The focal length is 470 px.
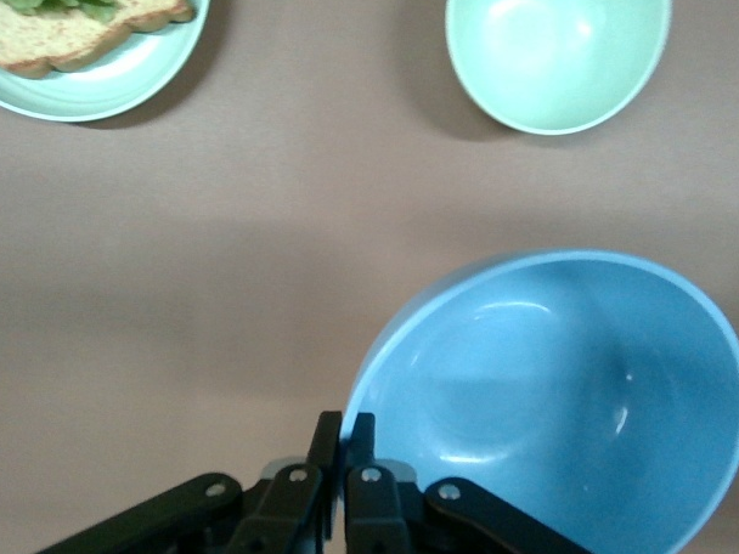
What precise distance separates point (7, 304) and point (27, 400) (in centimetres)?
7.9

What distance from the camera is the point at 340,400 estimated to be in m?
0.383

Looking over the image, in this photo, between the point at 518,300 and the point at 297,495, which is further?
the point at 518,300

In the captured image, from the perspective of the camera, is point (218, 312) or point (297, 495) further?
point (218, 312)

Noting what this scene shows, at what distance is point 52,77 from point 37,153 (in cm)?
5.5

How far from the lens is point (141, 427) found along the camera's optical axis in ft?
1.253

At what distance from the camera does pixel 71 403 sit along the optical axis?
376 millimetres

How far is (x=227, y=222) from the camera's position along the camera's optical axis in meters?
0.352

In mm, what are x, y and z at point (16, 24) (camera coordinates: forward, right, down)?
(303, -225, -161)

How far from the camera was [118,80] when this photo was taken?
12.83 inches

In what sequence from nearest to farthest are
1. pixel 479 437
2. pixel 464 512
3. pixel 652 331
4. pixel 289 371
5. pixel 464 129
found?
pixel 464 512, pixel 652 331, pixel 479 437, pixel 464 129, pixel 289 371

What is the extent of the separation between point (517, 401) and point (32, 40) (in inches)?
14.33

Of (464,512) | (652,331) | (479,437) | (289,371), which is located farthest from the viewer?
(289,371)

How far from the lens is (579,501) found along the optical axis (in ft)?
0.607

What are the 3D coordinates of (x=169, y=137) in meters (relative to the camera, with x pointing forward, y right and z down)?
(0.339, -0.144, -0.100)

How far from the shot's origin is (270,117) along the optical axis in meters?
0.338

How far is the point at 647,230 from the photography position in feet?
1.194

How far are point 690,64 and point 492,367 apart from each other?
0.305m

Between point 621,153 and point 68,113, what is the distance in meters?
0.396

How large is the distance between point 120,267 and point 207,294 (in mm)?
67

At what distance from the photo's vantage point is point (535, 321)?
0.187 metres

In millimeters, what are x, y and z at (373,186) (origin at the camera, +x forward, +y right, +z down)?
(351, 3, -67)

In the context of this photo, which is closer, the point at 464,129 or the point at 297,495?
the point at 297,495
